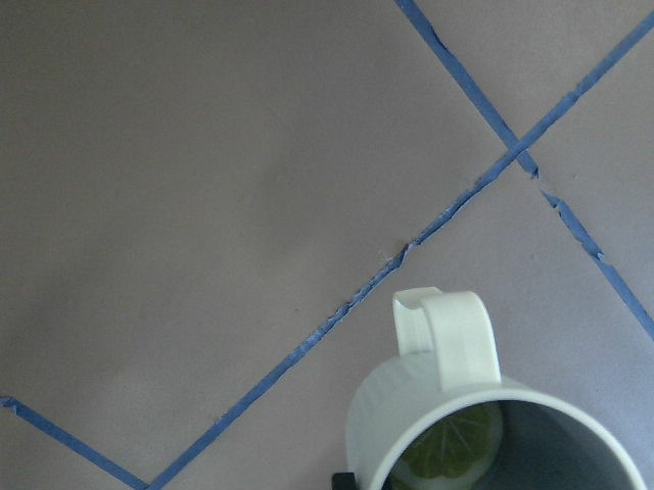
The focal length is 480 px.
As far as I can tell, the surface at column 349, row 103 is 32.9 centimeters from the camera.
As far as I can tell, the surface at column 496, row 120 is 34.9 centimeters from the camera.
As far as I can tell, the surface at column 307, row 449 is 39.7 centimeters from the camera.
As far as I can tell, the surface at column 473, row 287 is 38.2 centimeters from the camera.
As far as I can tell, the surface at column 79, row 399 is 35.3 centimeters from the camera.
As far as I can tell, the surface at column 346, row 312 is 37.0 centimeters from the camera.
The camera is separated from the surface at column 482, row 18 by 32.9 centimeters.
